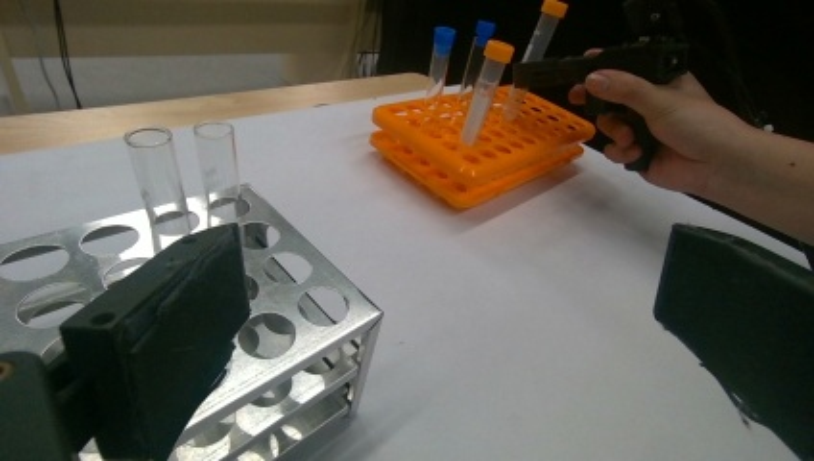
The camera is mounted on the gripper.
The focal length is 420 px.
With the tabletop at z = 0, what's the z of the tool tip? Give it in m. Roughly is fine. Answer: 0.13 m
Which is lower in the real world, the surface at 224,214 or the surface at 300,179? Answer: the surface at 300,179
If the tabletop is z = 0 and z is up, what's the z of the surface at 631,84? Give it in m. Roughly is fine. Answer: 0.12 m
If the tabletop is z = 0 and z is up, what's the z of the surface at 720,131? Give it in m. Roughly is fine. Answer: 0.11 m
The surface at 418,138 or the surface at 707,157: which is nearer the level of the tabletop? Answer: the surface at 418,138
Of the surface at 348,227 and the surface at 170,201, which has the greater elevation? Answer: the surface at 170,201
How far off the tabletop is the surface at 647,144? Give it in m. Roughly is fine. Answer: 0.08 m
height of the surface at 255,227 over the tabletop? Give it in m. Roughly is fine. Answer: 0.07 m
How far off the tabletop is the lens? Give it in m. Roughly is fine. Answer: 0.19 m
